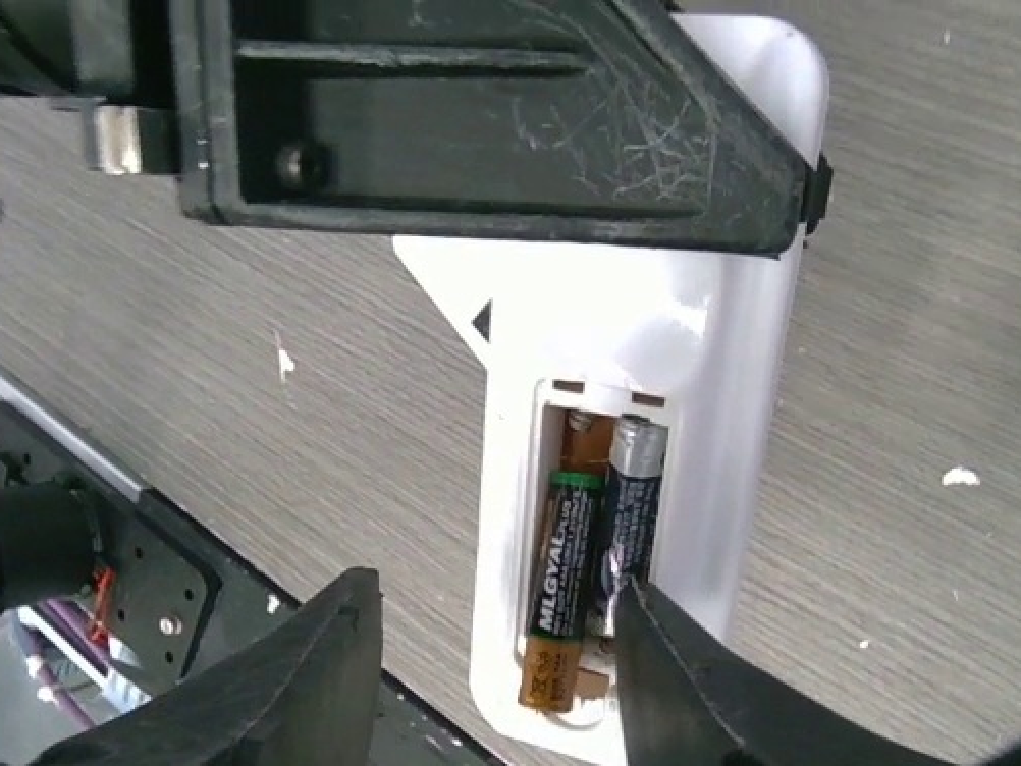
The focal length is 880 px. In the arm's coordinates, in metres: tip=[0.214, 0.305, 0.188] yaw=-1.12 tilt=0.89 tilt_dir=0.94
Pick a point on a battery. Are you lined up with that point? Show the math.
Battery: pixel (638, 439)
Where the gripper would land if lowered vertically: (535, 575)
Offset right in the image ≈ 0.022 m
Offset up in the image ≈ 0.026 m
Image right, in the arm's axes = (cos(yaw), sin(yaw)) = (cos(-1.12), sin(-1.12)) = (0.436, -0.900)
Image up, in the arm's axes = (-sin(yaw), cos(yaw)) = (0.900, 0.436)
Move = offset right × image right + offset up × image up = 0.022 × (0.436, -0.900) + 0.026 × (0.900, 0.436) = (0.033, -0.008) m
Goal = tip + move = (0.214, 0.305) + (0.033, -0.008) = (0.247, 0.297) m
Length of the move = √(0.033² + (-0.008)²) = 0.034 m
Lined up (within 0.02 m)? 0.034 ≥ 0.02, so no
